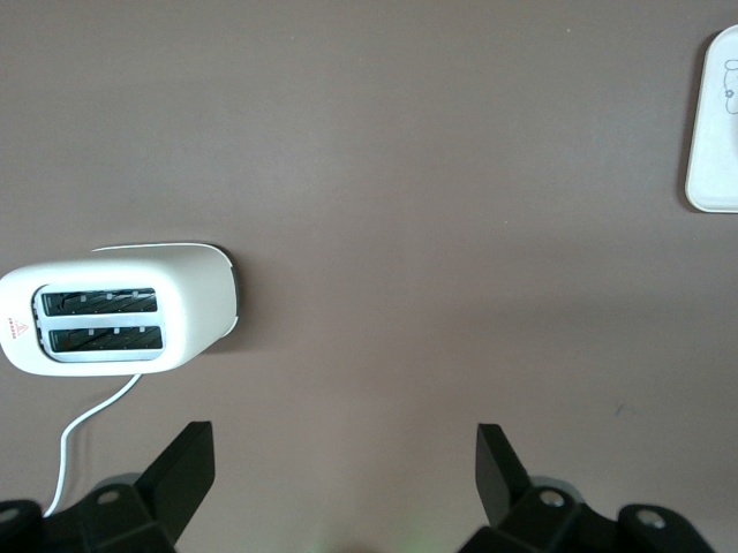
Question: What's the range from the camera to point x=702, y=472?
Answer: 0.64 m

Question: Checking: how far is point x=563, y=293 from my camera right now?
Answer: 0.61 m

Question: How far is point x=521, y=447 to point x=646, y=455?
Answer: 0.18 m

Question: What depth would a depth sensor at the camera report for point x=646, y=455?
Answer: 0.64 m

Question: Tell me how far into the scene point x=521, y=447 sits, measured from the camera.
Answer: 0.65 m

